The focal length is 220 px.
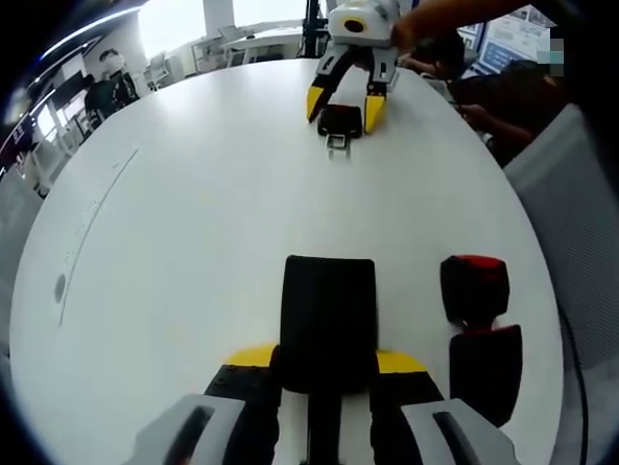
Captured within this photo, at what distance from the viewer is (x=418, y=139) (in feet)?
0.795

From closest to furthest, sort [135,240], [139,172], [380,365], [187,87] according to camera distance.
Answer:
[380,365] → [135,240] → [139,172] → [187,87]

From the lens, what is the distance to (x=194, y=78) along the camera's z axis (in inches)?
19.91

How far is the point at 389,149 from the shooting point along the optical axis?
0.226m

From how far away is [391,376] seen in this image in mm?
71

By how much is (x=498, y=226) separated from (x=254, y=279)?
243 millimetres

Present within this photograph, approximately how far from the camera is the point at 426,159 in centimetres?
22.0

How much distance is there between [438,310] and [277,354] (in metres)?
0.117

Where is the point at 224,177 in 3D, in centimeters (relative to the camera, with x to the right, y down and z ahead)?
(-8.5, -5.6, 20.5)

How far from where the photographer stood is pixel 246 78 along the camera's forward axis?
1.349 feet

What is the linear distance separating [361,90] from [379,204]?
0.292m

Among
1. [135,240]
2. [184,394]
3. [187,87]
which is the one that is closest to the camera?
[184,394]

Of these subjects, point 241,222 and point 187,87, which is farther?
point 187,87

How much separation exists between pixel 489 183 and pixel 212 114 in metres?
0.413

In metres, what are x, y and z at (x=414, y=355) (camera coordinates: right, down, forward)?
(0.069, 0.081, 0.117)

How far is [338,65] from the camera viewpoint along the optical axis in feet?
0.753

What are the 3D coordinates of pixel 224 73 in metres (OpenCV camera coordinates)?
(-0.249, -0.458, 0.482)

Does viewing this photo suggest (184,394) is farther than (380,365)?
Yes

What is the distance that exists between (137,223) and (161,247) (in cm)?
5.6

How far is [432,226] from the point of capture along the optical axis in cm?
17.1

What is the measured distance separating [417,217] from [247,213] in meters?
0.145

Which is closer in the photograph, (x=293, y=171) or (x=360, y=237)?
(x=360, y=237)

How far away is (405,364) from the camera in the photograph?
7.8 cm
